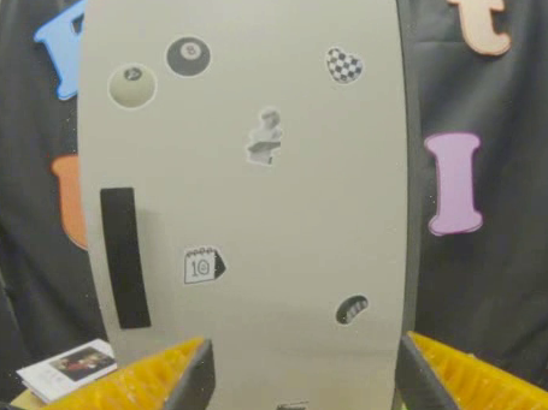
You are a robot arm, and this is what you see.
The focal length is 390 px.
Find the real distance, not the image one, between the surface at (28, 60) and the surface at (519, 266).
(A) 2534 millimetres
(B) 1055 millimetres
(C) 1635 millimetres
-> C
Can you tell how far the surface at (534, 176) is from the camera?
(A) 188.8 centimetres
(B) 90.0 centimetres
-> B
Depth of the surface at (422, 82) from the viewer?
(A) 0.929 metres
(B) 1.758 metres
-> A
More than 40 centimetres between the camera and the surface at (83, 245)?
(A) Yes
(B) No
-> A
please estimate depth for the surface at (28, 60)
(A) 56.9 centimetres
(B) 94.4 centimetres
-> B
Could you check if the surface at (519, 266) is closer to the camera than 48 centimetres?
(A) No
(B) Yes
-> A
